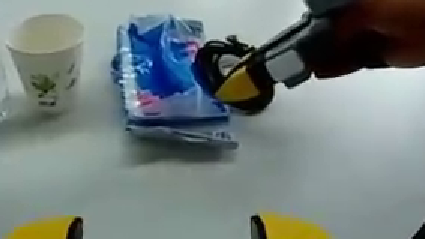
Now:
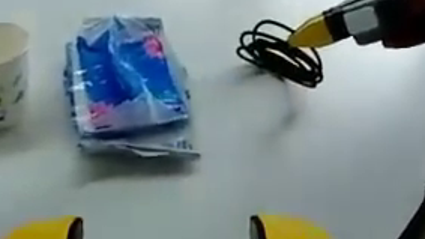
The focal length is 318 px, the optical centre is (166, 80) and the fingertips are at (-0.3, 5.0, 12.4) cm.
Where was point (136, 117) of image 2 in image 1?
[184, 108]
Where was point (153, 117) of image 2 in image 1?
[198, 111]
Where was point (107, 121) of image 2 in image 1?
[156, 109]
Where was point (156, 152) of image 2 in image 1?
[200, 139]
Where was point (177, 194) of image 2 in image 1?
[215, 180]
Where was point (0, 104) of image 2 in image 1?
[53, 90]
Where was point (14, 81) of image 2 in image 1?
[68, 69]
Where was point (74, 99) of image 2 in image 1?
[124, 86]
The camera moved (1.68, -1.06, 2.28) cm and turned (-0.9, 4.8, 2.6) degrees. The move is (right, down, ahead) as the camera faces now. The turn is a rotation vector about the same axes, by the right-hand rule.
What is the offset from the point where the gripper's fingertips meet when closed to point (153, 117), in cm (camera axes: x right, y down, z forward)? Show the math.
Match in image 1: (198, 111)
Lens distortion: small
Corrected for the turn = (198, 111) rotated by (0.9, -4.8, -2.6) degrees = (172, 105)
Parallax in x = 172 - 153 = 19 px
Pixels from centre = 172 - 166 = 6 px
Depth = (focal length * move right - pixels from centre * move ahead) / parallax = (318 * 1.68 - 6 * 2.28) / 19 = (534.24 - 13.68) / 19 = 520.56 / 19 = 27.4 cm
Right of the camera = (x - centre x) * depth / focal length = (153 - 166) * 27.4 / 318 = -1.1 cm
Down from the camera = (y - centre y) * depth / focal length = (117 - 80) * 27.4 / 318 = 3.2 cm
Offset = (right, down, depth) - fingertips = (-1.1, 3.2, 27.4) - (-0.3, 5.0, 12.4) = (-0.8, -1.8, 15.0) cm
Between the fingers? no
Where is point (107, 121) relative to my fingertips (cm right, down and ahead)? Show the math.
Match in image 1: (156, 109)
Lens distortion: small
Corrected for the turn = (156, 109) rotated by (0.9, -4.8, -2.6) degrees = (130, 105)
Parallax in x = 130 - 107 = 23 px
Pixels from centre = 130 - 166 = -36 px
Depth = (focal length * move right - pixels from centre * move ahead) / parallax = (318 * 1.68 - (-36) * 2.28) / 23 = (534.24 - (-82.08)) / 23 = 616.32 / 23 = 26.8 cm
Right of the camera = (x - centre x) * depth / focal length = (107 - 166) * 26.8 / 318 = -5.0 cm
Down from the camera = (y - centre y) * depth / focal length = (121 - 80) * 26.8 / 318 = 3.5 cm
Offset = (right, down, depth) - fingertips = (-5.0, 3.5, 26.8) - (-0.3, 5.0, 12.4) = (-4.7, -1.5, 14.4) cm
Between the fingers? no
